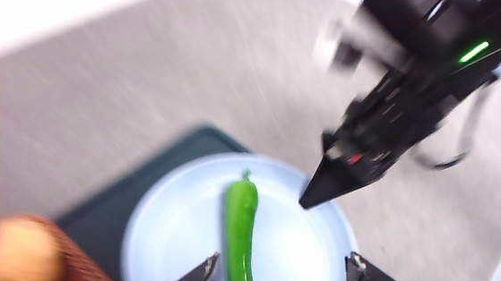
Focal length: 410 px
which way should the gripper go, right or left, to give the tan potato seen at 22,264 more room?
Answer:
right
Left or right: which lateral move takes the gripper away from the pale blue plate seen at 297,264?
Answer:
left
